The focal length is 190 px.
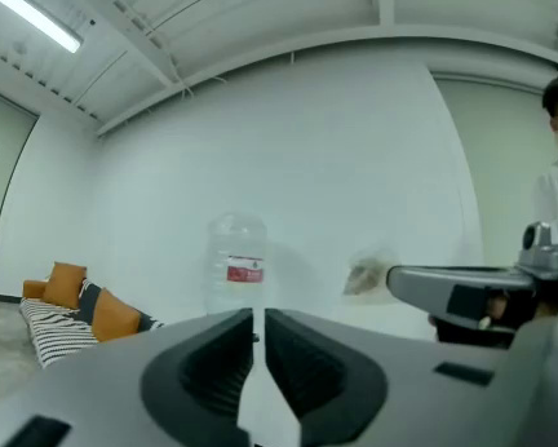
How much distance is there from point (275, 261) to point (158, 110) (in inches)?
87.65

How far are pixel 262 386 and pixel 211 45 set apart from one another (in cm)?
243.6

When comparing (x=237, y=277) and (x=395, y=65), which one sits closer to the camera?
(x=237, y=277)

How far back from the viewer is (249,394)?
2.512 feet

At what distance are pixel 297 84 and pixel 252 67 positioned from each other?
58.8cm

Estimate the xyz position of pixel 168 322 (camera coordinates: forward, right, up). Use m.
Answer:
(1.096, -0.715, -0.665)

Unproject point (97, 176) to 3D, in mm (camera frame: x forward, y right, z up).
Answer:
(2018, -2519, 642)

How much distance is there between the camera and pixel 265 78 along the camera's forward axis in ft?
4.47

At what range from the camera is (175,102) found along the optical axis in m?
1.74

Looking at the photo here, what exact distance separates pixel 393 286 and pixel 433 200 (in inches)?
37.24

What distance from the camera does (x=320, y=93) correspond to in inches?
45.30

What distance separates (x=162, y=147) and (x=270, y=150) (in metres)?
1.16

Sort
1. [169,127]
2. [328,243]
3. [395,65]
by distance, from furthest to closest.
[169,127], [395,65], [328,243]

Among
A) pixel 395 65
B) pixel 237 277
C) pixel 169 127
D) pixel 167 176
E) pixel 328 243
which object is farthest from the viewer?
pixel 169 127

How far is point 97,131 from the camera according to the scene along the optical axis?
2.09m

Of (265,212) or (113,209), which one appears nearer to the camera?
(265,212)

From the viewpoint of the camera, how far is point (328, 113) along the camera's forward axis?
1096 millimetres

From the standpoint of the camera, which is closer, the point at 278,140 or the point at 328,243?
the point at 328,243

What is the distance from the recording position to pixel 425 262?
76.1cm

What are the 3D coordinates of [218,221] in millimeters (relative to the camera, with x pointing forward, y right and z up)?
(792, -252, 7)

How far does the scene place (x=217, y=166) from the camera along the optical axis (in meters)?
1.27

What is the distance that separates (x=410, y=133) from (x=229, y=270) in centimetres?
114.9

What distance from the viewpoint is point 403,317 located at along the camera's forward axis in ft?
2.41
